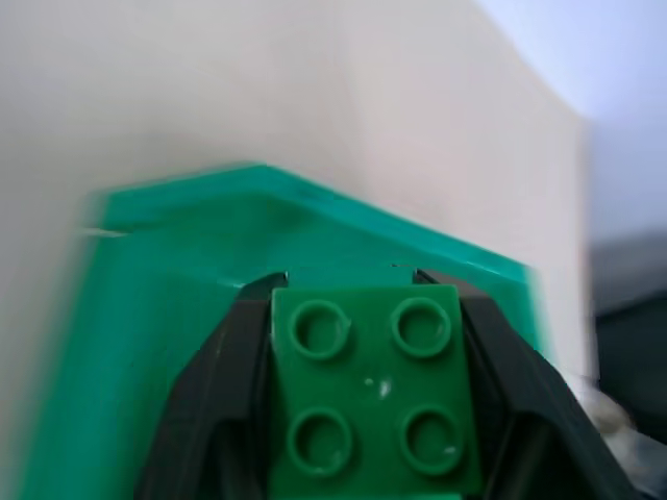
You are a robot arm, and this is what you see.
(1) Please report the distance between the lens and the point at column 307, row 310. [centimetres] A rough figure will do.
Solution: In camera coordinates, the point at column 307, row 310 has a depth of 7 centimetres.
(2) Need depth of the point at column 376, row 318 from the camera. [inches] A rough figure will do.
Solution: The camera sees the point at column 376, row 318 at a depth of 3 inches.
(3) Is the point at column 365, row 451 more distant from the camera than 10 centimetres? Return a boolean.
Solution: False
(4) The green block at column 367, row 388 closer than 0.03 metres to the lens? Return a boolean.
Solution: False
